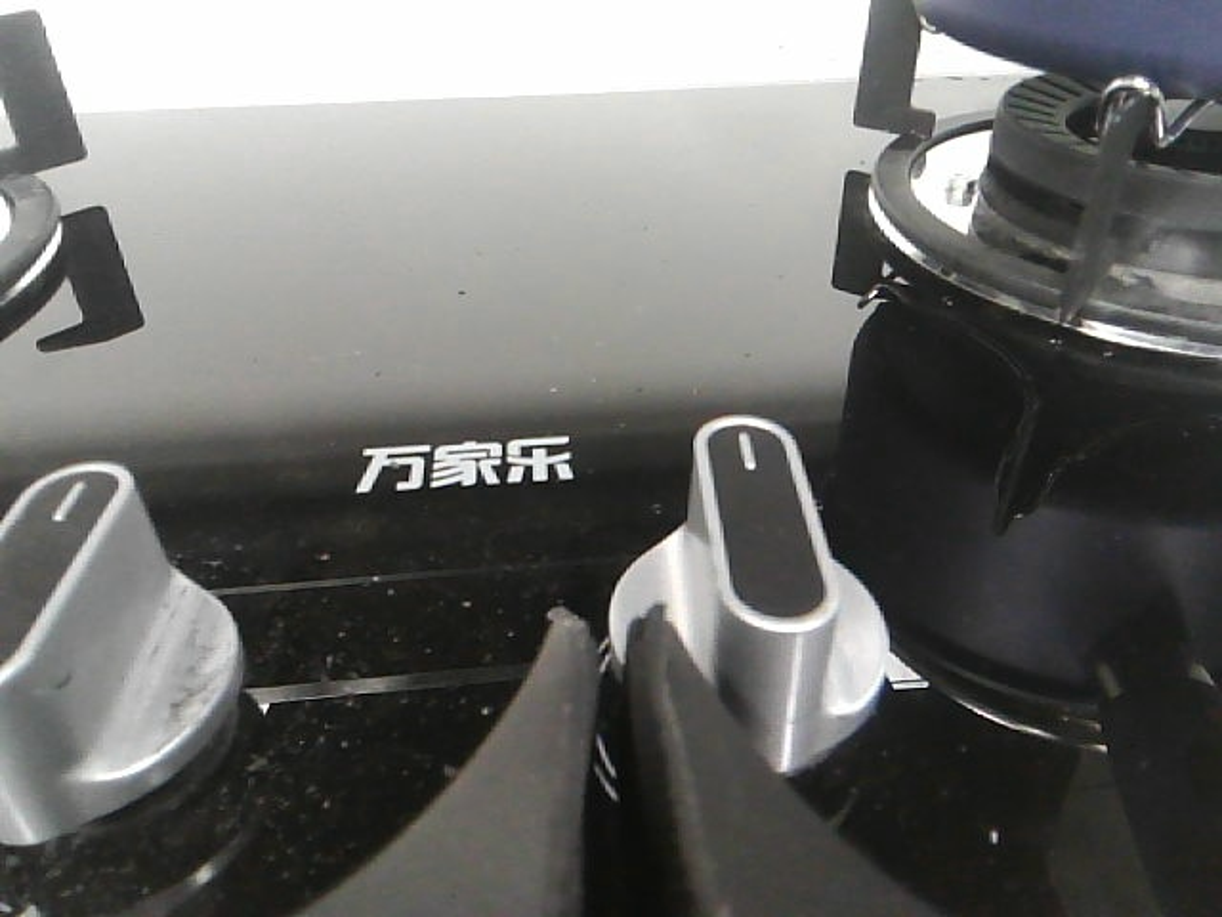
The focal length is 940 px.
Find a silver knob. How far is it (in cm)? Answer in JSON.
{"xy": [121, 658], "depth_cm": 14.1}
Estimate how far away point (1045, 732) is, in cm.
15.4
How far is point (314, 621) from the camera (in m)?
0.179
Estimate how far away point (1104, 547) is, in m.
0.188
